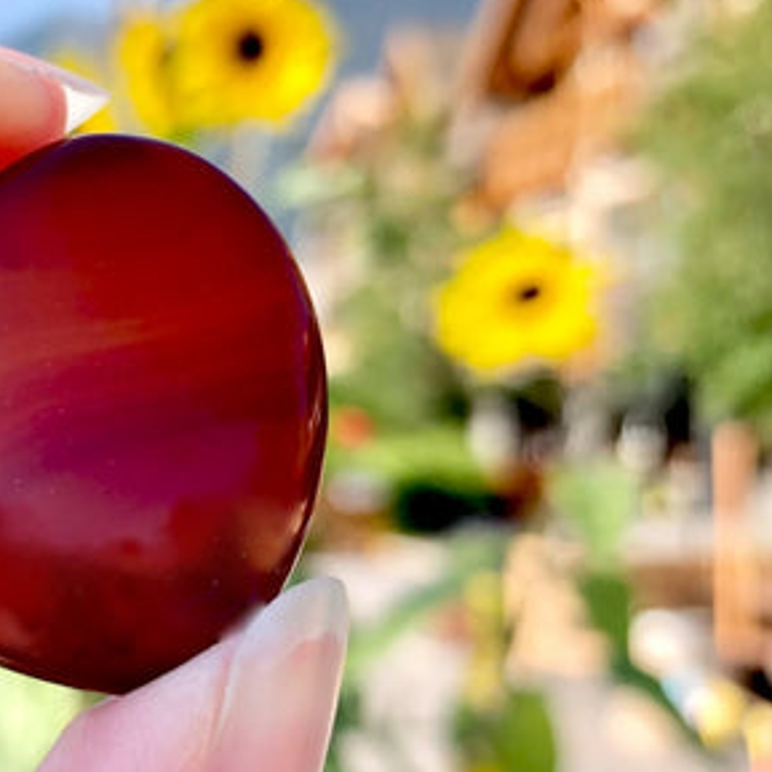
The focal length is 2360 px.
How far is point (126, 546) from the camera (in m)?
0.580
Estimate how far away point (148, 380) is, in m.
0.579
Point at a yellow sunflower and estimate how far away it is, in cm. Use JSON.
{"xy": [519, 305], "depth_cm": 110.4}
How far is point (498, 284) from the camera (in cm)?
110.2
